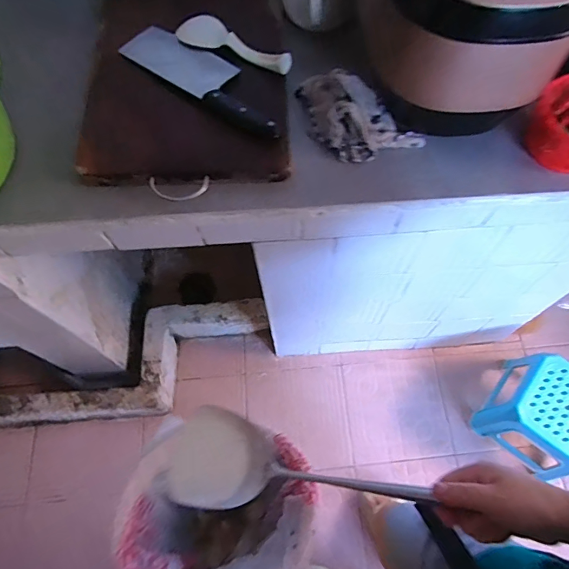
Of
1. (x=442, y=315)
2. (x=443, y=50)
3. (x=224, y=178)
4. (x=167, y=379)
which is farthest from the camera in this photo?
(x=167, y=379)

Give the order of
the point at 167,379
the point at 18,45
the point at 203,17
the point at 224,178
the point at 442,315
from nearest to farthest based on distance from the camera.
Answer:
the point at 224,178
the point at 203,17
the point at 18,45
the point at 442,315
the point at 167,379

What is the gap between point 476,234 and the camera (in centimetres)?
72.8

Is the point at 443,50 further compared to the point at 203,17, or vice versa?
the point at 203,17

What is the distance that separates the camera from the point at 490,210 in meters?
0.63

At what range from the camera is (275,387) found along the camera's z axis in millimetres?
1248

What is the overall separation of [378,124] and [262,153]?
17.7 cm

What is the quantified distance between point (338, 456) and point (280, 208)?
82.6 cm

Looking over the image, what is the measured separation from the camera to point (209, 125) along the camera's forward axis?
0.59 m

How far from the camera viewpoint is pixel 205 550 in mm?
687

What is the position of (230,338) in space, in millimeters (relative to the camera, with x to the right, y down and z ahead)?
(-161, 172, 1307)

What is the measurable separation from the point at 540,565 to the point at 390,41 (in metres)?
0.66

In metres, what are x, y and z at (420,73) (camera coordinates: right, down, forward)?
(0.177, -0.269, 0.537)

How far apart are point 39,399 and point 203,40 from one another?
0.94 m

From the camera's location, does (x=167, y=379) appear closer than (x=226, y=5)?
No

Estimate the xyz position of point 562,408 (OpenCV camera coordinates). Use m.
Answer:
(0.703, 0.313, 0.969)

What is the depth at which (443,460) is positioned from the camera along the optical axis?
1112 mm

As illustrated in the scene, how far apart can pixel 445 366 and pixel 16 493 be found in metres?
1.24

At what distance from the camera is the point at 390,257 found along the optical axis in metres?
0.76

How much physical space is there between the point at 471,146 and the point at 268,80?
1.045 feet

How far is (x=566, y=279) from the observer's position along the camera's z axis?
2.823ft

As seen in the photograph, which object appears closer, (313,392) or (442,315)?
(442,315)

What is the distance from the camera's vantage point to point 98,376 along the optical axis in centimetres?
118.6
